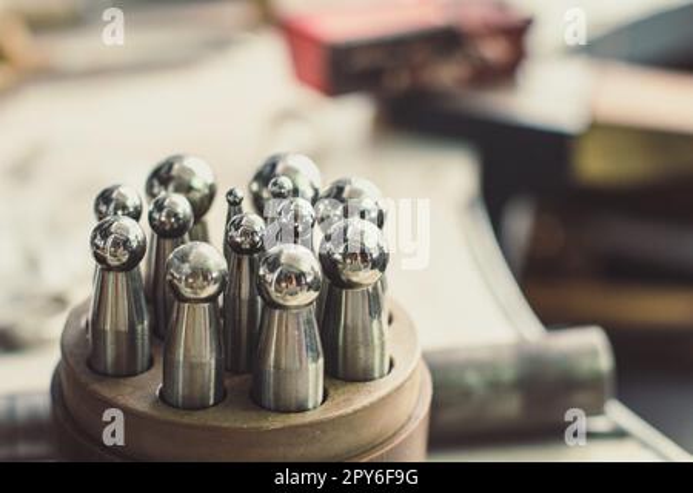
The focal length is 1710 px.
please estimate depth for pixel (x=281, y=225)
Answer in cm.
50.7 cm
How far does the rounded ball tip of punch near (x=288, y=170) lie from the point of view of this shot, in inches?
21.3 in
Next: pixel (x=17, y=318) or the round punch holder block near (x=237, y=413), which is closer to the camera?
the round punch holder block near (x=237, y=413)
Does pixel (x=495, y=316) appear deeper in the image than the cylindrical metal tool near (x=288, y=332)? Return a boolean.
true
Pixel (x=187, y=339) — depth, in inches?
19.2 in
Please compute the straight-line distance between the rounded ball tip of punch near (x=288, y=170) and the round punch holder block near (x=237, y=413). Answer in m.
0.092 m
